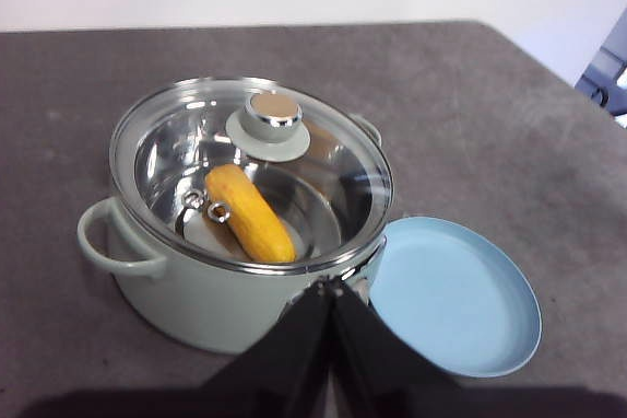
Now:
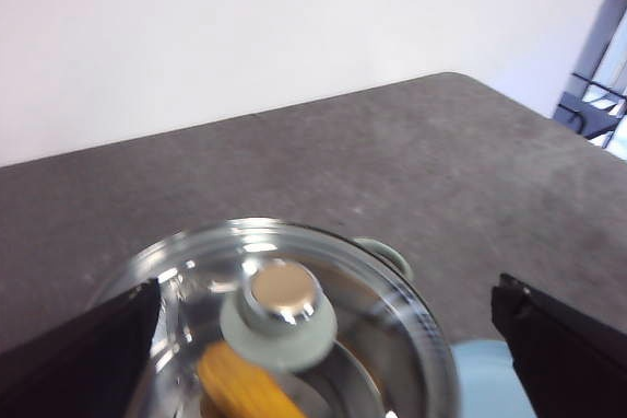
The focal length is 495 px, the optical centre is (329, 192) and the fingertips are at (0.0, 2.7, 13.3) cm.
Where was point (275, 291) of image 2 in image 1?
[268, 108]
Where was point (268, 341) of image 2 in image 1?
[258, 141]
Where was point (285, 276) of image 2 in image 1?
[277, 100]
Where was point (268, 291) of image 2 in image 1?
[263, 107]
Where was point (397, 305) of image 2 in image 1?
[363, 158]
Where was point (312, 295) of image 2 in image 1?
[294, 115]
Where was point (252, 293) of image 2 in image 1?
[251, 104]
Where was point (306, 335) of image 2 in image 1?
[285, 143]
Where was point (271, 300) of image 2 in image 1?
[264, 112]
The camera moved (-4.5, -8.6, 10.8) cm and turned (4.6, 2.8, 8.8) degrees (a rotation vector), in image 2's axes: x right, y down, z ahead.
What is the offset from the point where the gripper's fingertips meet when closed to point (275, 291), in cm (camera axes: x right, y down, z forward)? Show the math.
Same point in image 1: (268, 108)
Lens distortion: small
With the camera's turn undone = (268, 108) rotated by (-4.6, -2.8, -8.8) degrees = (235, 160)
Disparity in y = 160 - 291 = -131 px
Pixels from centre = 160 - 192 = -32 px
Depth = (focal length × move down - pixels from centre × move ahead) / disparity = (495 × (-8.6) - (-32) × 10.8) / (-131) = (-4257 - (-345.6)) / (-131) = -3911.4 / (-131) = 29.9 cm
Right of the camera = (x - centre x) × depth / focal length = (275 - 329) × 29.9 / 495 = -3.3 cm
Down from the camera = (y - centre y) × depth / focal length = (291 - 192) × 29.9 / 495 = 6.0 cm
From the fingertips = (right, down, depth) - fingertips = (-3.3, 6.0, 29.9) - (0.0, 2.7, 13.3) = (-3.3, 3.3, 16.6) cm
Between the fingers? no
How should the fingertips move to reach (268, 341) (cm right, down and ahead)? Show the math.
Same point in image 1: (258, 141)
Lens distortion: small
With the camera's turn undone = (258, 141) rotated by (-4.6, -2.8, -8.8) degrees = (230, 194)
Disparity in y = 194 - 341 = -147 px
Pixels from centre = 194 - 192 = 2 px
Depth = (focal length × move down - pixels from centre × move ahead) / disparity = (495 × (-8.6) - 2 × 10.8) / (-147) = (-4257 - 21.6) / (-147) = -4278.6 / (-147) = 29.1 cm
Right of the camera = (x - centre x) × depth / focal length = (268 - 329) × 29.1 / 495 = -3.6 cm
Down from the camera = (y - centre y) × depth / focal length = (341 - 192) × 29.1 / 495 = 8.8 cm
From the fingertips = (right, down, depth) - fingertips = (-3.6, 8.8, 29.1) - (0.0, 2.7, 13.3) = (-3.6, 6.1, 15.8) cm
Between the fingers? no
